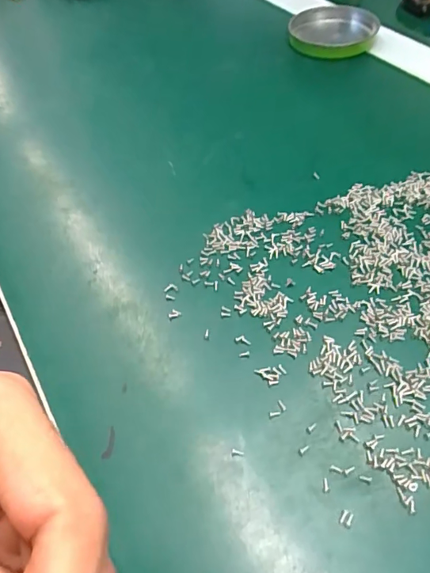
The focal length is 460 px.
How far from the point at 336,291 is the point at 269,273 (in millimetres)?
32

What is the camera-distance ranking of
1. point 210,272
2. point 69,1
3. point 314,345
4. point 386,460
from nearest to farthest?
point 386,460
point 314,345
point 210,272
point 69,1

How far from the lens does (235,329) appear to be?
20.1cm

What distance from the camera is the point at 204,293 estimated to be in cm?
21.6

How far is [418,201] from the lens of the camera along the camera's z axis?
0.791 ft

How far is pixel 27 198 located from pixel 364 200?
26.62 inches

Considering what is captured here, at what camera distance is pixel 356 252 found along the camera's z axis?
0.22m

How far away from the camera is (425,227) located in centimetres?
23.0

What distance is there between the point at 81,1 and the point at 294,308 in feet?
1.34

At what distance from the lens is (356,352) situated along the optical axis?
0.19 metres

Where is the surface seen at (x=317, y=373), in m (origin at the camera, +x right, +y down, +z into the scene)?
(0.041, 0.035, 0.185)

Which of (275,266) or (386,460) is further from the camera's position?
(275,266)

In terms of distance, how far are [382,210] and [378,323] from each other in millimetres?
70

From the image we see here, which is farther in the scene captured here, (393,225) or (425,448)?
(393,225)

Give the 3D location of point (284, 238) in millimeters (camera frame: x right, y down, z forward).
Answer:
(35, -24, 230)

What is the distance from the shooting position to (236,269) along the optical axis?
0.22m

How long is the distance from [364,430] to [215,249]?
0.11 metres

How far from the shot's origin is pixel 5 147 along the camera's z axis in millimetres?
704

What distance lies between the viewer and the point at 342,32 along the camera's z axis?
36.0 centimetres

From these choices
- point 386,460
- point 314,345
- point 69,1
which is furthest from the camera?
point 69,1

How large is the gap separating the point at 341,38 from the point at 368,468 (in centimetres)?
32.8

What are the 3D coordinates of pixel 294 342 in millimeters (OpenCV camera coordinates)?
(33, 23, 194)

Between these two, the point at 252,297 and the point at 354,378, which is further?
the point at 252,297
